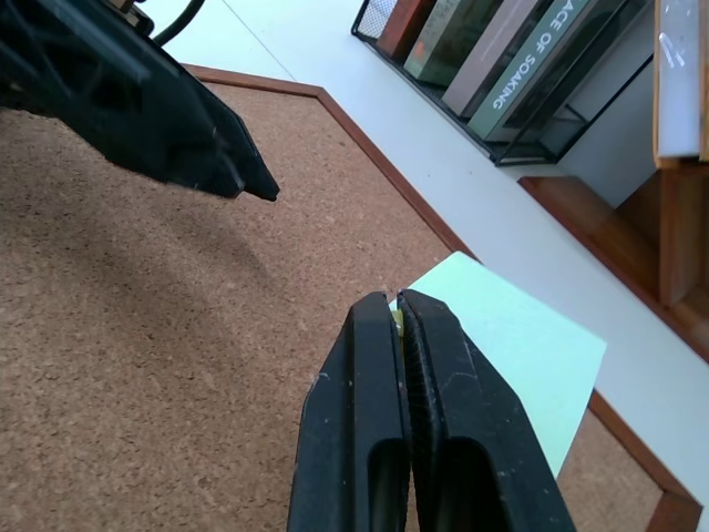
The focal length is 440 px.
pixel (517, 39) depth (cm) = 47.3
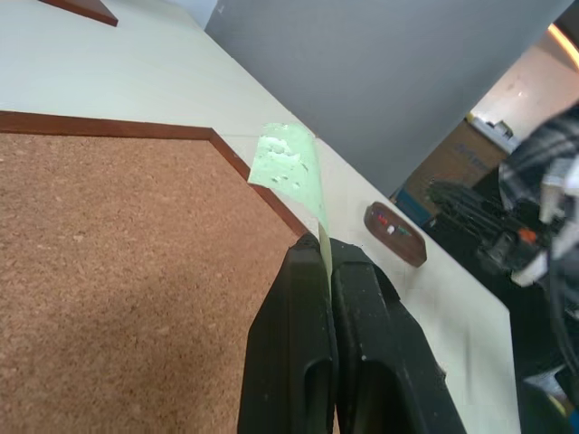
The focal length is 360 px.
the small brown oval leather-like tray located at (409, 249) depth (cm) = 43.1
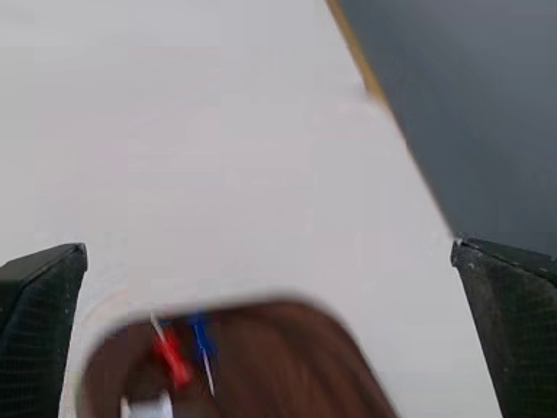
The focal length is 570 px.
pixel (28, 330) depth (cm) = 7.1
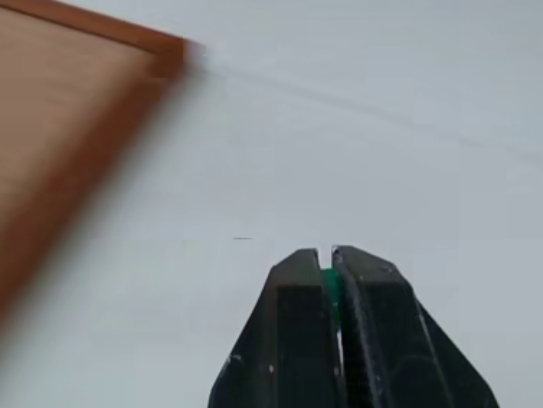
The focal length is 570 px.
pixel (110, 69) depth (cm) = 24.2
